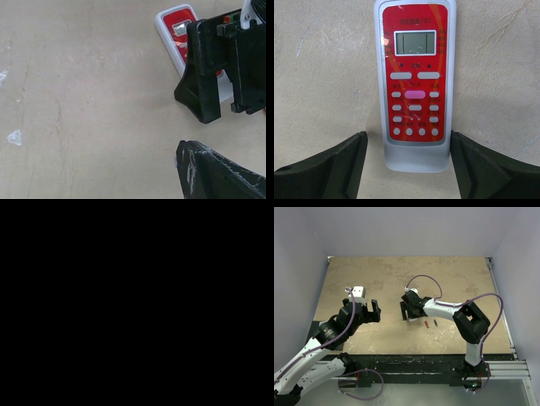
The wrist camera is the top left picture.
more distant: the point at (5, 177) or the remote at (178, 27) ... remote at (178, 27)
depth at the point at (165, 59) (cm) ... 42.5
range delta the point at (164, 49) minus the point at (219, 114) (cm) ... 8.9
